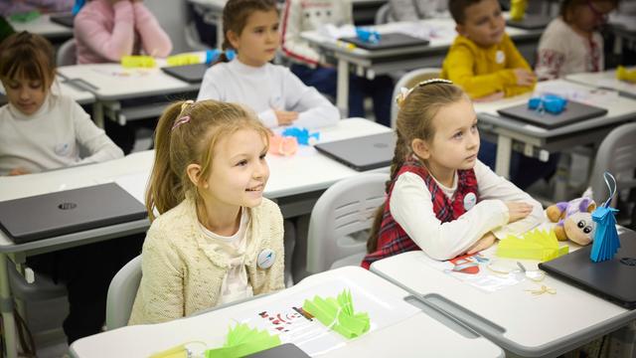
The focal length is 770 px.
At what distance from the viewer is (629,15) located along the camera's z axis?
610 centimetres

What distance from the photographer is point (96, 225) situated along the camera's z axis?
7.11 ft

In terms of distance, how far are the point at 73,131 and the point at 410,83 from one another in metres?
1.49

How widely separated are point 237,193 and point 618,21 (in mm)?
4773

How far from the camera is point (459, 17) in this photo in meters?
3.72

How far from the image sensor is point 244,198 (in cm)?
183

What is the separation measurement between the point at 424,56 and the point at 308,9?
963 millimetres

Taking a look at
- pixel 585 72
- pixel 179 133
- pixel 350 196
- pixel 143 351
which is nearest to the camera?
pixel 143 351

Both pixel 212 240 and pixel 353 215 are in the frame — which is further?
pixel 353 215

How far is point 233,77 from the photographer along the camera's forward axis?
3.25m

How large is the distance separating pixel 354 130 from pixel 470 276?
1.36 m

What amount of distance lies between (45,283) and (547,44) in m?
3.18

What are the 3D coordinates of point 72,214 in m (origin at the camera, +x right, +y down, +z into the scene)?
(-0.70, 0.10, 2.21)

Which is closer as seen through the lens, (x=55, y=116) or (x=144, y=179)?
(x=144, y=179)

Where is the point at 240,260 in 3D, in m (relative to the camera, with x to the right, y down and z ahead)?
(-0.19, 0.20, 1.87)

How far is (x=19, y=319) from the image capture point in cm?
246

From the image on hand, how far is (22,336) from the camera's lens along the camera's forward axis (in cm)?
254

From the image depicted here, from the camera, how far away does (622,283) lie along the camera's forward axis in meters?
1.80

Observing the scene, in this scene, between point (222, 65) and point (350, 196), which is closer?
point (350, 196)

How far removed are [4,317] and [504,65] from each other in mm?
2601

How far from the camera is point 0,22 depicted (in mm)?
3824

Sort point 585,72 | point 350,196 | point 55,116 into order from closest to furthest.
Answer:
point 350,196 → point 55,116 → point 585,72

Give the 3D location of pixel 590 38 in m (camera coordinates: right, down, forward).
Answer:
(1.59, -0.82, 4.51)
